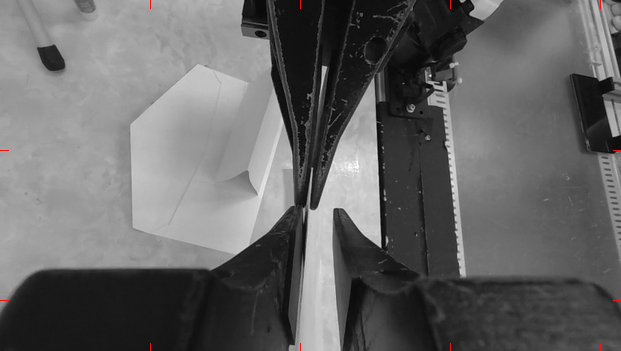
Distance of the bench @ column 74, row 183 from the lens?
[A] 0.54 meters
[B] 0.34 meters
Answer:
[B] 0.34 meters
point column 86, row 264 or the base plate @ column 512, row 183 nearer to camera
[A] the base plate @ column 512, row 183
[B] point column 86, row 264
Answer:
[B] point column 86, row 264
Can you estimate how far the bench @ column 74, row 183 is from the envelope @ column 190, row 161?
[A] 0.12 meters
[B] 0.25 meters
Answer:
[A] 0.12 meters
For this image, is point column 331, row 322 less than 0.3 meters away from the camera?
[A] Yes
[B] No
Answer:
[B] No
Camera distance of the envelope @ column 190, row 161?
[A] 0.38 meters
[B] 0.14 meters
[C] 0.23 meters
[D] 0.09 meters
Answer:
[A] 0.38 meters
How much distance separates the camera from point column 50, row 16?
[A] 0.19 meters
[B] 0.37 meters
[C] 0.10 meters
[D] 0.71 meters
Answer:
[B] 0.37 meters
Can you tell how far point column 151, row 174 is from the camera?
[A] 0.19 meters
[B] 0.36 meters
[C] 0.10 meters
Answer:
[B] 0.36 meters
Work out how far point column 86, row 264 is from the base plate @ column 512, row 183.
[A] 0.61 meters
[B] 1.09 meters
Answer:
[A] 0.61 meters
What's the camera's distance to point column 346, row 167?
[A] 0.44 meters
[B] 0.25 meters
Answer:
[A] 0.44 meters
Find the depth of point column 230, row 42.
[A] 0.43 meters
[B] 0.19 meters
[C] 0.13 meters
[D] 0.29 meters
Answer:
[A] 0.43 meters
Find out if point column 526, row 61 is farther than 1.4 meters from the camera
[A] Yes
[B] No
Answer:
[B] No
